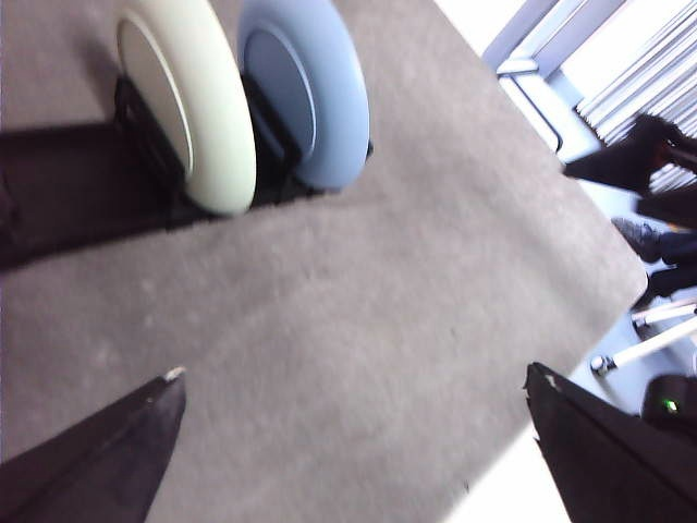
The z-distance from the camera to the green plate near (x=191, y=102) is 32 cm.
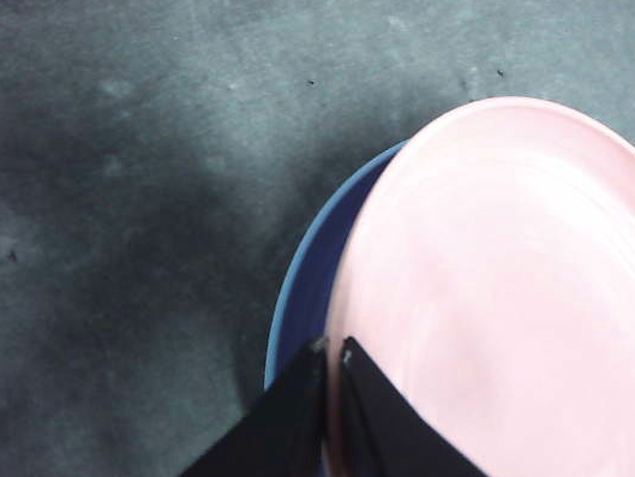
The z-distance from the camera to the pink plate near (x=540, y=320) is 17 cm.
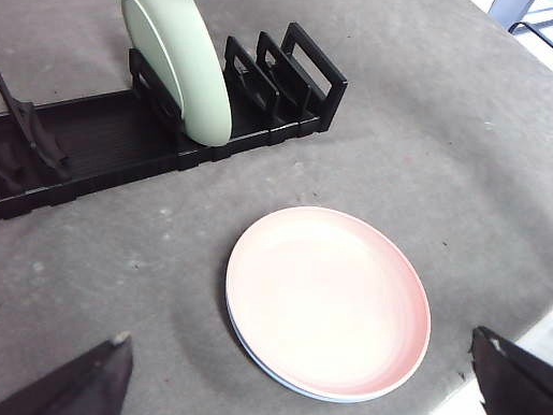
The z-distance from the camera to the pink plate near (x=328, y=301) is 48 cm.
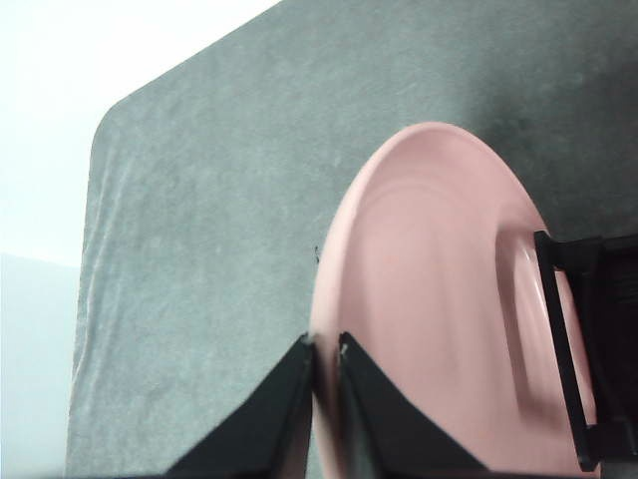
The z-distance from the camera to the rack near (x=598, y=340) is 24 cm.
